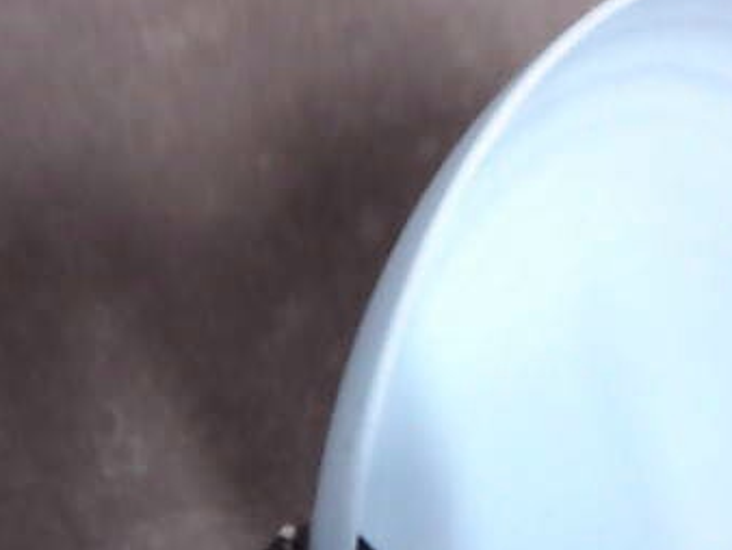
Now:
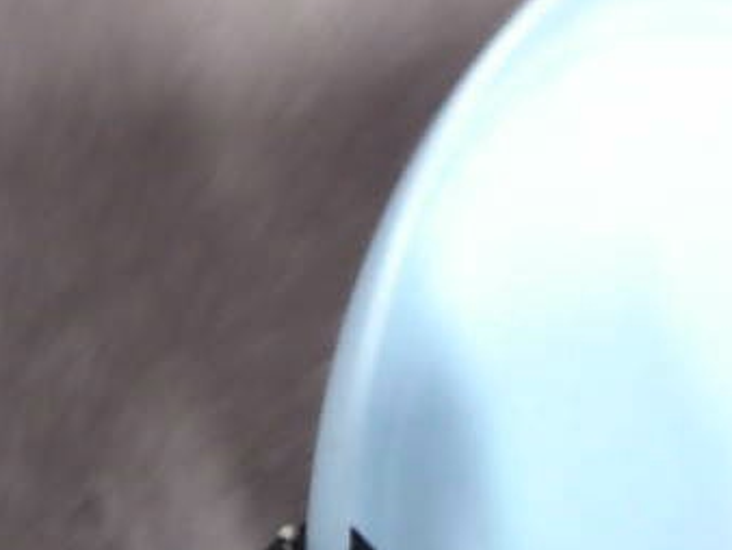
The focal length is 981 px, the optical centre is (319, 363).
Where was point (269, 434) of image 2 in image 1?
[232, 390]
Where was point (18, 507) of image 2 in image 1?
[55, 431]
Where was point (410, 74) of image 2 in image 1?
[338, 157]
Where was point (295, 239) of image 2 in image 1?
[255, 262]
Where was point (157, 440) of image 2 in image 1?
[154, 391]
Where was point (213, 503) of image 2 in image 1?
[191, 435]
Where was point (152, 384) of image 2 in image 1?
[152, 353]
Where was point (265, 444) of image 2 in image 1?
[229, 397]
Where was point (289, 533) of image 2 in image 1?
on the gripper
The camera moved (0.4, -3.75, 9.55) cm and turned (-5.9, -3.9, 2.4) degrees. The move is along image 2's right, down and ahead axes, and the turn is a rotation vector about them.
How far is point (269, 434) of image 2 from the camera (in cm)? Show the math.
In image 1: (232, 390)
Lens distortion: small
With the camera's turn undone = (232, 390) rotated by (5.9, 3.9, -2.4) degrees = (298, 291)
Shift in y = 291 - 434 = -143 px
Pixels from centre = 291 - 363 = -72 px
Depth = (focal length × move down - pixels from centre × move ahead) / shift = (981 × (-3.75) - (-72) × 9.55) / (-143) = (-3678.75 - (-687.6)) / (-143) = -2991.15 / (-143) = 20.9 cm
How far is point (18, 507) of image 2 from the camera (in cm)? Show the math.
In image 1: (55, 431)
Lens distortion: small
With the camera's turn undone = (55, 431) rotated by (5.9, 3.9, -2.4) degrees = (127, 339)
Shift in y = 339 - 507 = -168 px
Pixels from centre = 339 - 363 = -24 px
Depth = (focal length × move down - pixels from centre × move ahead) / shift = (981 × (-3.75) - (-24) × 9.55) / (-168) = (-3678.75 - (-229.2)) / (-168) = -3449.55 / (-168) = 20.5 cm
